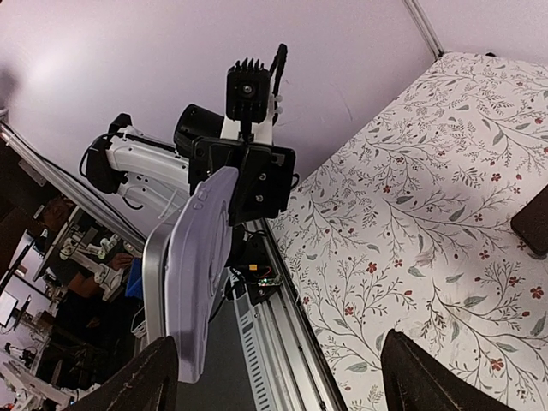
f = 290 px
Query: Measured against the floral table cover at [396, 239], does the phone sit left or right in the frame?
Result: right
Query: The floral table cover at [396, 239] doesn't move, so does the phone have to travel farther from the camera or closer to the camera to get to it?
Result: farther
